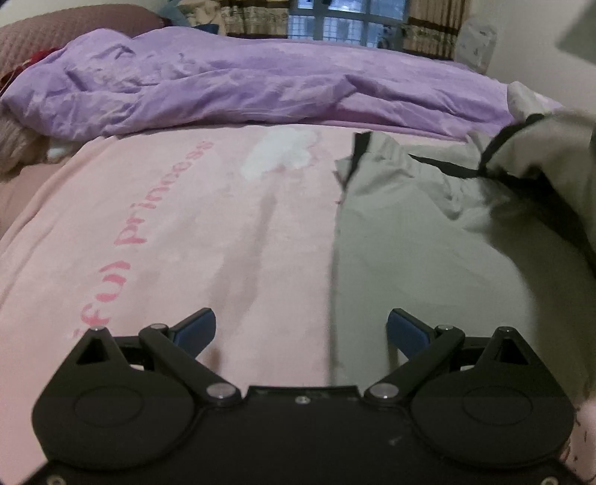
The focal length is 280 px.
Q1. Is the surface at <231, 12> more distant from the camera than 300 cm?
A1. No.

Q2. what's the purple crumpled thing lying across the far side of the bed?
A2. it looks like a purple blanket or duvet.

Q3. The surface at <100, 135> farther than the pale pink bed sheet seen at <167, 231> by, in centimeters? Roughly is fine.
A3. 14

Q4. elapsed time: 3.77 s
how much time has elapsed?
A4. 3.77 s

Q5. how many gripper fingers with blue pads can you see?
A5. there are two of them.

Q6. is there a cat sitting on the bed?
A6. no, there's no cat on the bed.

